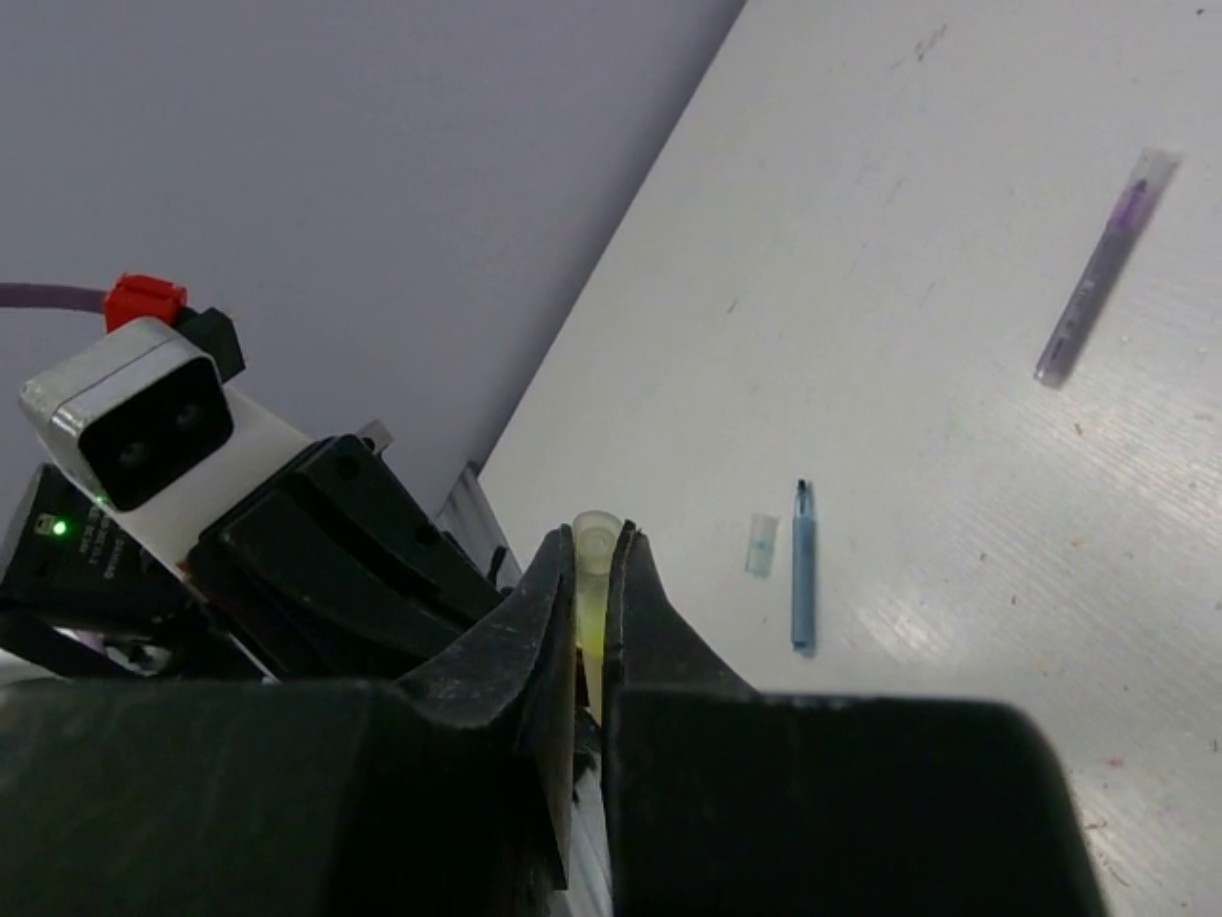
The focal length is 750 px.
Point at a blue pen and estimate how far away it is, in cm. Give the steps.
Location: (804, 505)
Edges: (802, 480), (802, 650)
Apparent size = 650 − 480 = 170 px
Actual size ≈ 10.4 cm
Distance = focal length × actual size ÷ apparent size = 750 × 10.4 ÷ 170 = 45.9 cm
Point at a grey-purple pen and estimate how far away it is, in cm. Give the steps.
Location: (1156, 167)
Edges: (1046, 385), (1162, 153)
Apparent size = √((1162 − 1046)² + (385 − 153)²) = 259 px
Actual size ≈ 12.4 cm
Distance = focal length × actual size ÷ apparent size = 750 × 12.4 ÷ 259 = 35.9 cm
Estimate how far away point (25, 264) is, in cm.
59.1
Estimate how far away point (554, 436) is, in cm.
73.1
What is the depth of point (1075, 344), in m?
0.366
